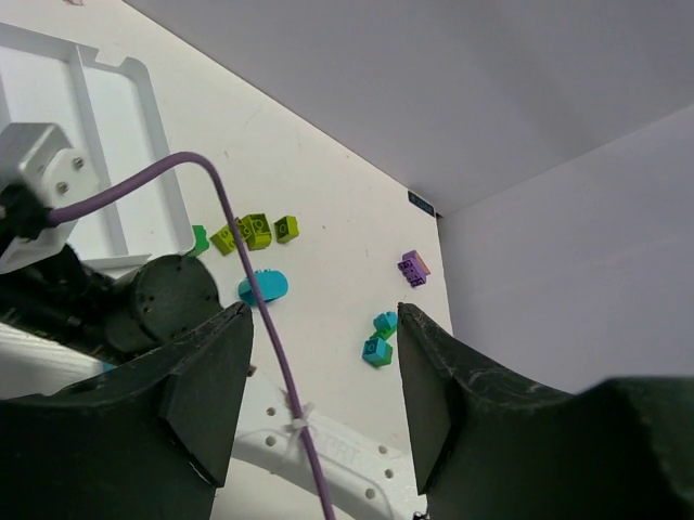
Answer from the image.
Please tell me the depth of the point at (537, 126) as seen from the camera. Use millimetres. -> Approximately 836 millimetres.
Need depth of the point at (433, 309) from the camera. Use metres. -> Approximately 0.920 metres.
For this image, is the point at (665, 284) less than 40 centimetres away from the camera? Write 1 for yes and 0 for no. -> 0
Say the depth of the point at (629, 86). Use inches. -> That's 29.6 inches.
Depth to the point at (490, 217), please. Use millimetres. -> I'd estimate 1038 millimetres.
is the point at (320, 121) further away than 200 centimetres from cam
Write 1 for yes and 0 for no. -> 0
